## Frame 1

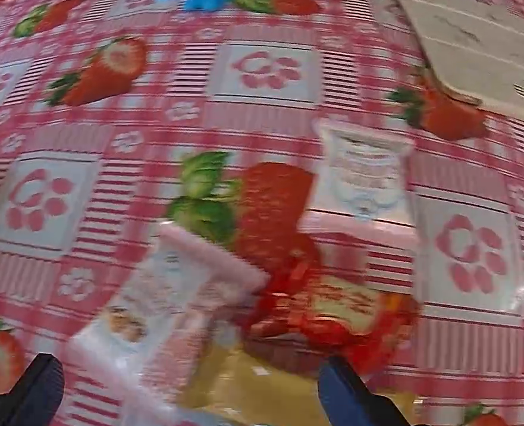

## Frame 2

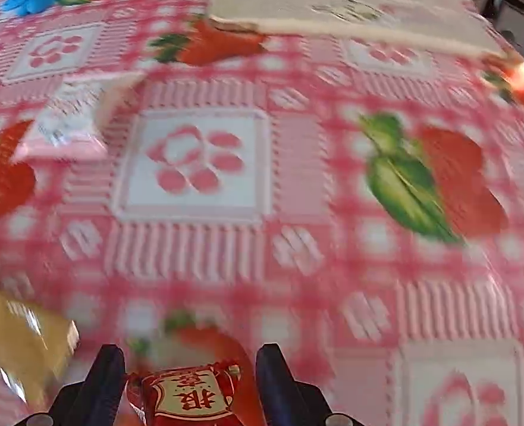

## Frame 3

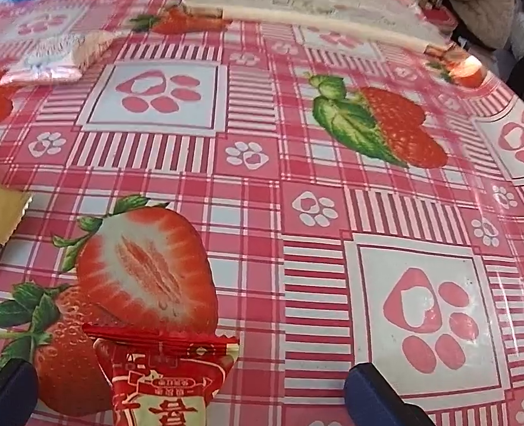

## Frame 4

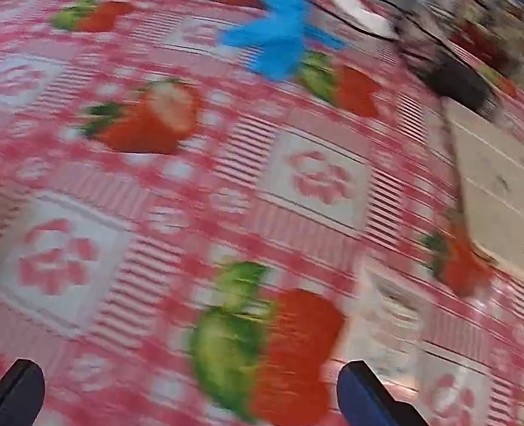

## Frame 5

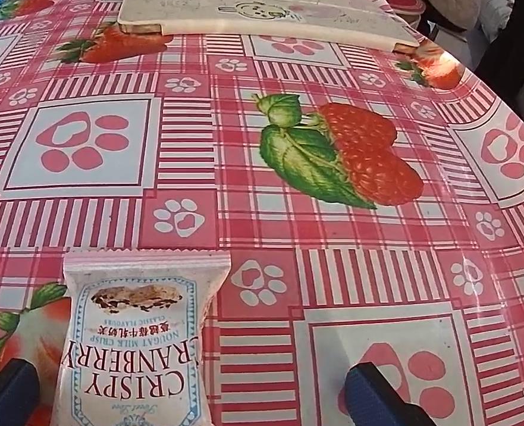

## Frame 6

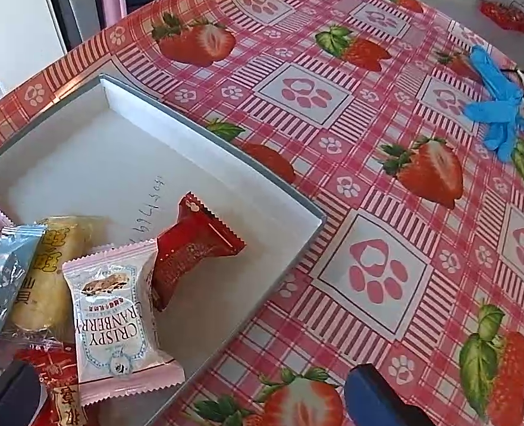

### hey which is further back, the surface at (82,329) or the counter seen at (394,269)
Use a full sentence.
Of the surface at (82,329) and the counter seen at (394,269), the more remote from the camera is the counter seen at (394,269).

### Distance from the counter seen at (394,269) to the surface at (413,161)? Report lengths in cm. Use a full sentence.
The 3D distance between the surface at (413,161) and the counter seen at (394,269) comes to 10.7 cm.

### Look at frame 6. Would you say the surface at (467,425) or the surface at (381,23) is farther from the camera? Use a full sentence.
Measured from the camera, the farther of the surface at (467,425) and the surface at (381,23) is the surface at (381,23).

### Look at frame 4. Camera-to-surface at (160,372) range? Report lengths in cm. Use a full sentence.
The depth at the surface at (160,372) is 15.7 cm.

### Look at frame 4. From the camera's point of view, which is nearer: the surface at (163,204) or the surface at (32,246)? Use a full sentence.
When the surface at (163,204) and the surface at (32,246) are compared by distance to the camera, the closer is the surface at (32,246).

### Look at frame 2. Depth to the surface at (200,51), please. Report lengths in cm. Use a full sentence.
The camera is separated from the surface at (200,51) by 22.5 cm.

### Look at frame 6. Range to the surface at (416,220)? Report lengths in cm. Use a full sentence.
From where the picture was taken, the surface at (416,220) is about 26.2 cm away.

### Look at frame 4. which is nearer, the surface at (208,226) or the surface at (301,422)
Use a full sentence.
Comparing the surface at (208,226) and the surface at (301,422), the smaller distance from the camera belongs to the surface at (301,422).

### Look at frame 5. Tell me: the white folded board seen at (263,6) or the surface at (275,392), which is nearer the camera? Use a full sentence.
Between the white folded board seen at (263,6) and the surface at (275,392), the one closer to the camera is the surface at (275,392).

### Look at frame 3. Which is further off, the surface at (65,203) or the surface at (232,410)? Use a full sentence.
Seen from the camera, of the surface at (65,203) and the surface at (232,410) the further one is the surface at (65,203).

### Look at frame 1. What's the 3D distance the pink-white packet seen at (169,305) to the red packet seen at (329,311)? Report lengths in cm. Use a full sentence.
The pink-white packet seen at (169,305) and the red packet seen at (329,311) are 6.4 cm apart.

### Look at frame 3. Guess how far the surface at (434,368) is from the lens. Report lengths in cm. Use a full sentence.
The surface at (434,368) lies at roughly 11.9 cm from the camera.

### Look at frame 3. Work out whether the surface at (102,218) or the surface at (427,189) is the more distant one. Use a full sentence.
Depth comparison of the surface at (102,218) and the surface at (427,189): the farther is the surface at (427,189).

